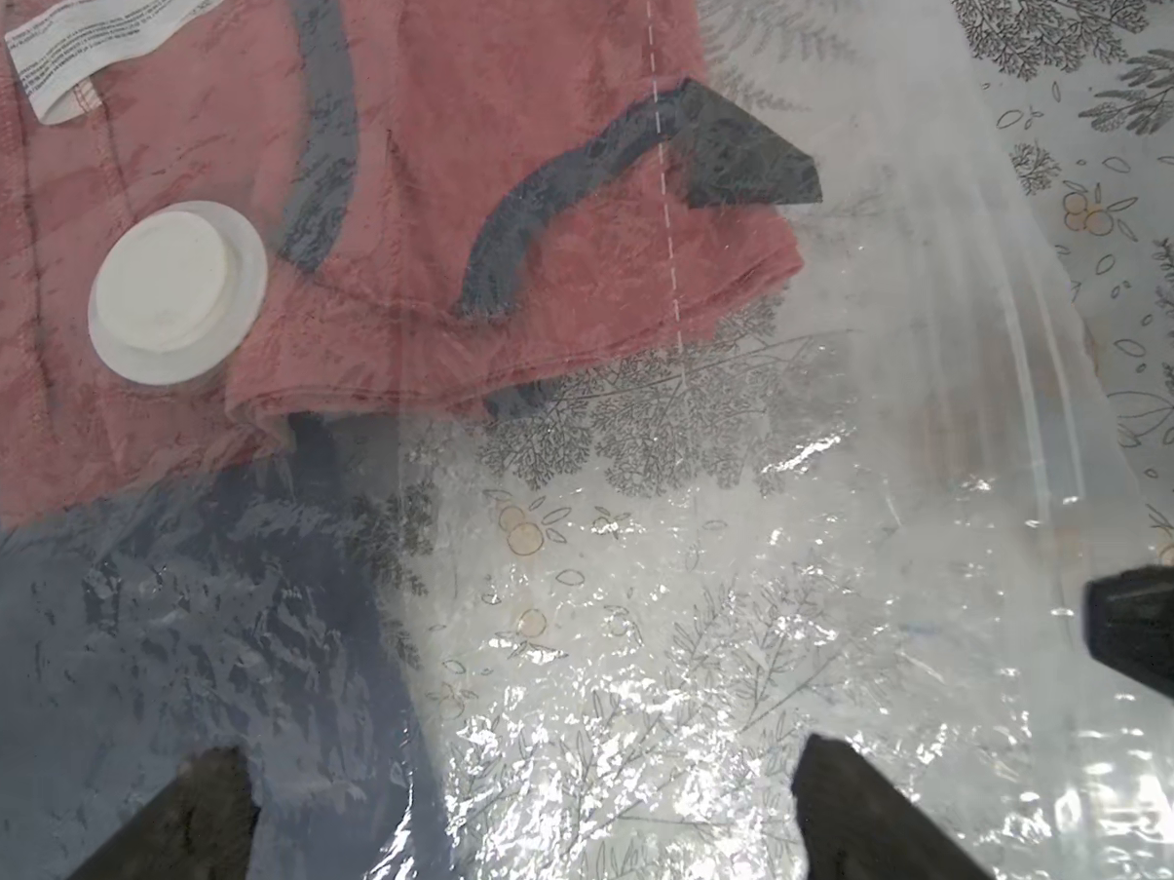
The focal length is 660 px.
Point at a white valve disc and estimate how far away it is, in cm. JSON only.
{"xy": [178, 295], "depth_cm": 18.0}
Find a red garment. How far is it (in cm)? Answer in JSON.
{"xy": [477, 115], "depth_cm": 20.6}
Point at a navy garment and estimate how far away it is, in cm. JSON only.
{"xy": [20, 721], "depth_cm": 19.8}
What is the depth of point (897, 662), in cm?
19.7
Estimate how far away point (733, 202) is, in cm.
19.6
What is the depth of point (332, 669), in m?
0.20
